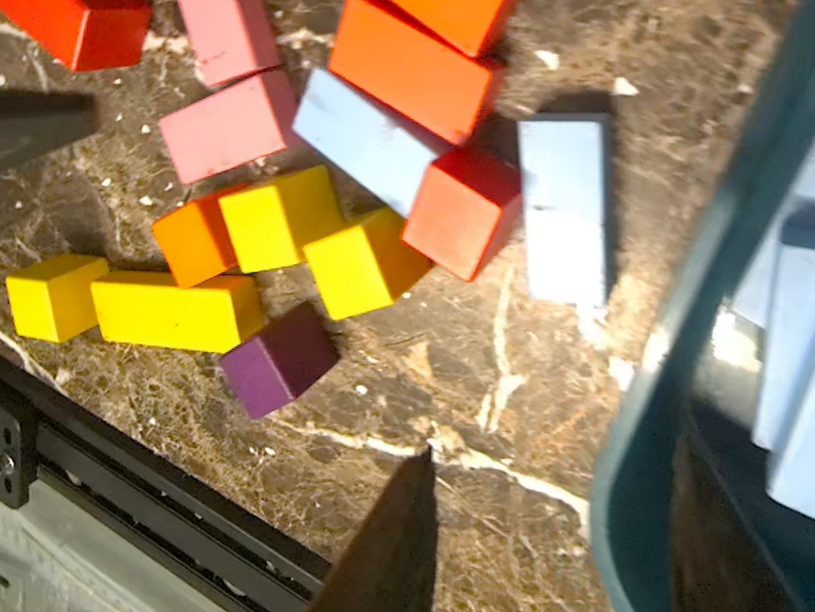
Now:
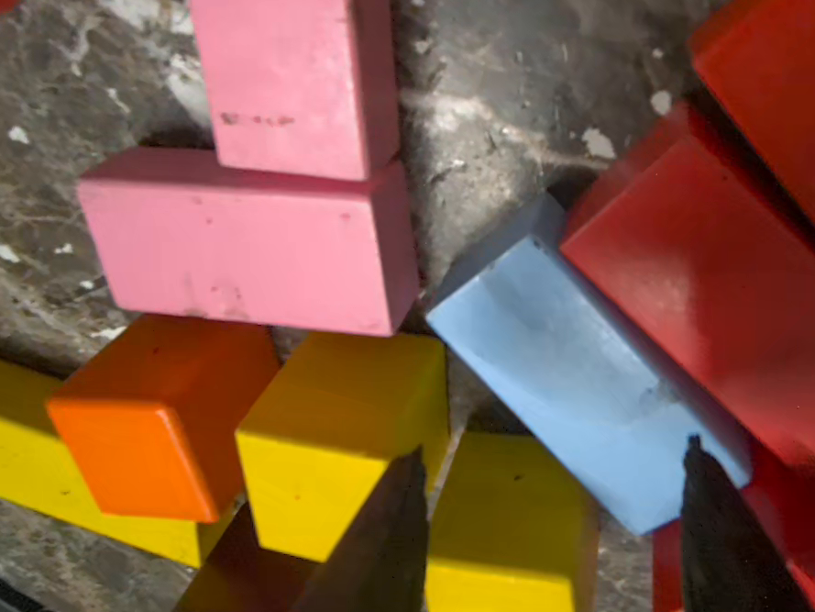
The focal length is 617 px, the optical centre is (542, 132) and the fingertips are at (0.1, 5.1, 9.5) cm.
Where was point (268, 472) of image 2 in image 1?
[238, 220]
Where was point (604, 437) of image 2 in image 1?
[379, 159]
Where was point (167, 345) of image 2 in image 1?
[202, 192]
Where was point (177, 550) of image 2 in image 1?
[229, 336]
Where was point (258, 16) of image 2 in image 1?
[206, 10]
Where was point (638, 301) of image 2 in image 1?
[367, 83]
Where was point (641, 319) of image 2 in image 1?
[371, 91]
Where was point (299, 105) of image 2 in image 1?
[227, 44]
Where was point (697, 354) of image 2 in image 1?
[397, 99]
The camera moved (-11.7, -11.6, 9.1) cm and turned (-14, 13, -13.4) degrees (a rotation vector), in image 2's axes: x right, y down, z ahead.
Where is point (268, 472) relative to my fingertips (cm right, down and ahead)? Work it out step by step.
Match in image 1: (238, 220)
Lens distortion: small
Without the rotation = (238, 220) rotated by (14, -13, 13.4) degrees = (39, -33)
Shift in y = -33 − 472 = -505 px
Pixels from centre = -33 − 132 = -165 px
Depth = (focal length × move down − pixels from centre × move ahead) / shift = (617 × (-11.6) − (-165) × 9.1) / (-505) = (-7157.2 − (-1501.5)) / (-505) = -5655.7 / (-505) = 11.2 cm
Right of the camera ≈ -5.0 cm
Down from the camera ≈ 5.8 cm
From the fingertips = (right, down, depth) − fingertips = (-5.0, 5.8, 11.2) − (0.1, 5.1, 9.5) = (-5.1, 0.7, 1.7) cm
Between the fingers? no
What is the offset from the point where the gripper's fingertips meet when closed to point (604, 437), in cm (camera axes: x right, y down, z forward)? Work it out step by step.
Match in image 1: (379, 159)
Lens distortion: small
Without the rotation = (379, 159) rotated by (14, -13, 13.4) degrees = (227, -59)
Shift in y = -59 − 437 = -496 px
Pixels from centre = -59 − 132 = -191 px
Depth = (focal length × move down − pixels from centre × move ahead) / shift = (617 × (-11.6) − (-191) × 9.1) / (-496) = (-7157.2 − (-1738.1)) / (-496) = -5419.1 / (-496) = 10.9 cm
Right of the camera ≈ 1.1 cm
Down from the camera ≈ 5.0 cm
From the fingertips = (right, down, depth) − fingertips = (1.1, 5.0, 10.9) − (0.1, 5.1, 9.5) = (1.0, -0.1, 1.4) cm
Between the fingers? maybe
